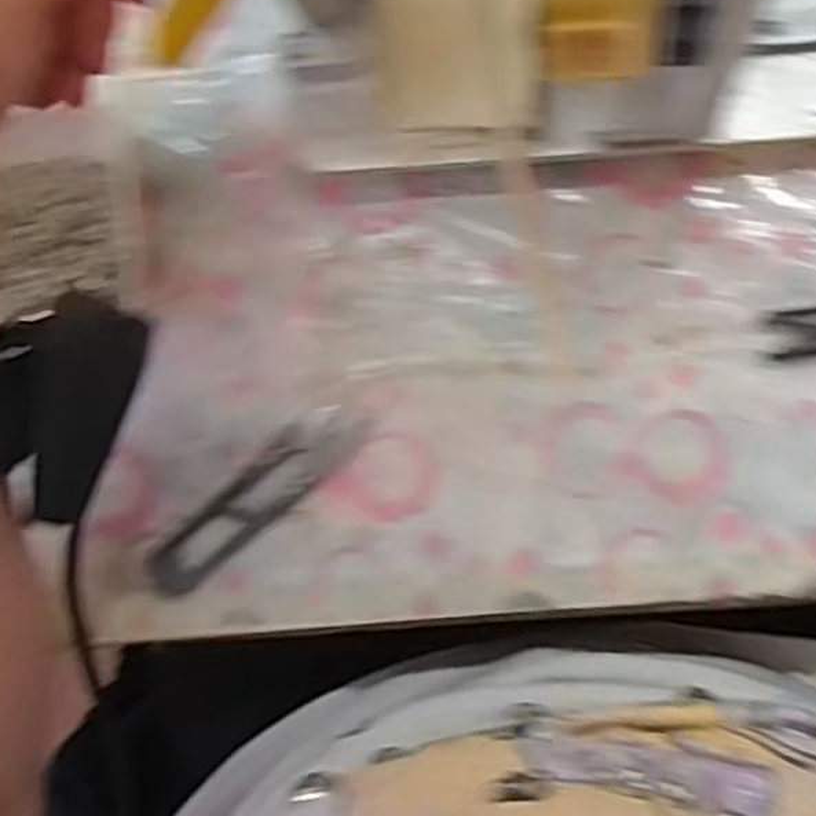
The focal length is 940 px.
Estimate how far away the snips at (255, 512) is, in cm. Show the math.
Edge pixels: (152, 590), (353, 415)
Physical size ≈ 10.0 cm
Size in pixels = √((353 - 152)² + (590 - 415)²) = 267 px
Depth = focal length · physical size / size in pixels = 940 · 10.0 / 267 = 35.2 cm
